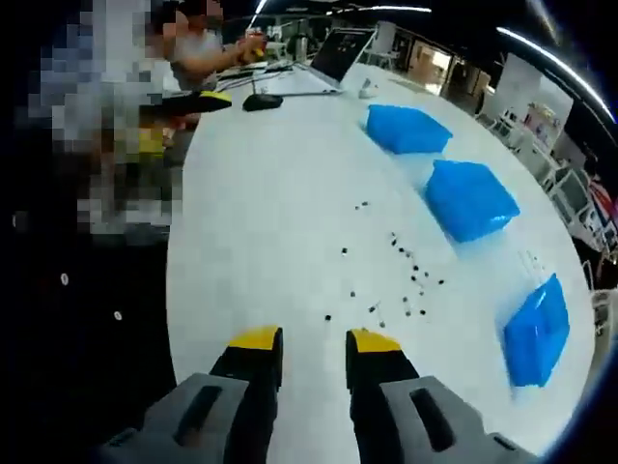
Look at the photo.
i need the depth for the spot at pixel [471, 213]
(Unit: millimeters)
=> 199mm
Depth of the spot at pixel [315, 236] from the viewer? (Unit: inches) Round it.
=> 9in
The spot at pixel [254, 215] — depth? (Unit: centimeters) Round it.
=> 23cm
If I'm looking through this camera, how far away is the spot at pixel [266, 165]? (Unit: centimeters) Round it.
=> 29cm
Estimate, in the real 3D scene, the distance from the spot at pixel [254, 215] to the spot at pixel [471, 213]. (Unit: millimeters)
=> 270mm
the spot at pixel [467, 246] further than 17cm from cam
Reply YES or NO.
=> YES
